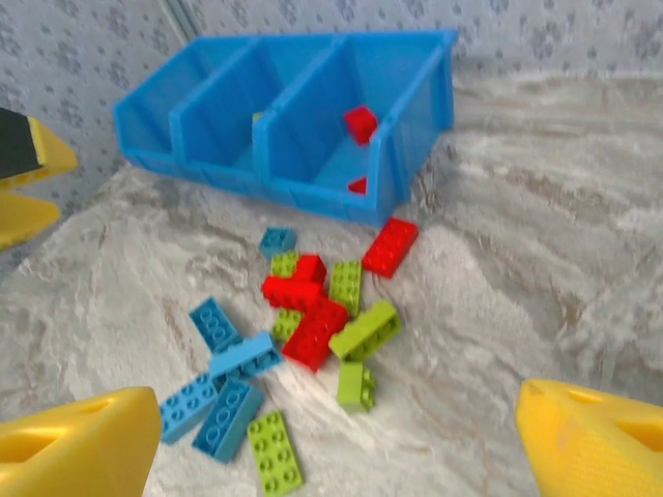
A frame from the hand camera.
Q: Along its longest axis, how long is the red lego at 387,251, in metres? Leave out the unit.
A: 0.065
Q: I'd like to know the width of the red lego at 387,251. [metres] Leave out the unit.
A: 0.035
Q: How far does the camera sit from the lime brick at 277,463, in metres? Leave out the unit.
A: 0.322
